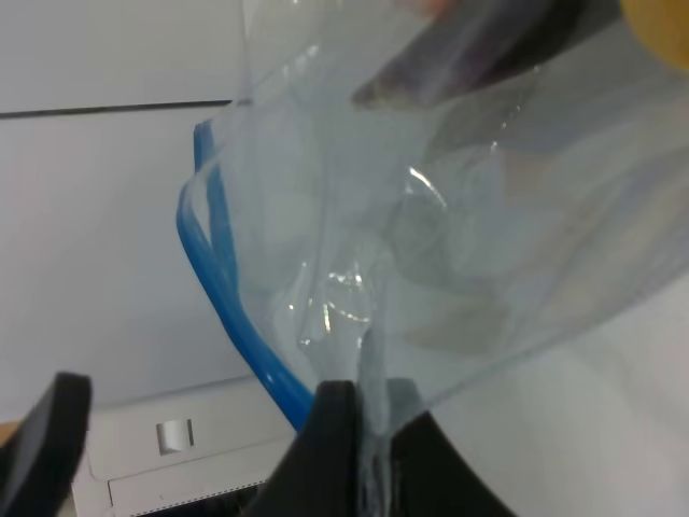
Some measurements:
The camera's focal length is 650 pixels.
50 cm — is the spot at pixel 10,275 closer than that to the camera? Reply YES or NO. NO
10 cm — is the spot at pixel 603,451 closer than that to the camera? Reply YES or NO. NO
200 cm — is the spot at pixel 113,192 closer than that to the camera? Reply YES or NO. YES
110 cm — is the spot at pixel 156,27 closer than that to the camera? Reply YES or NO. YES
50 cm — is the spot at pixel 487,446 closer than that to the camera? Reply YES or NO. YES
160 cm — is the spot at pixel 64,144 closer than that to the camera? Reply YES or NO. YES
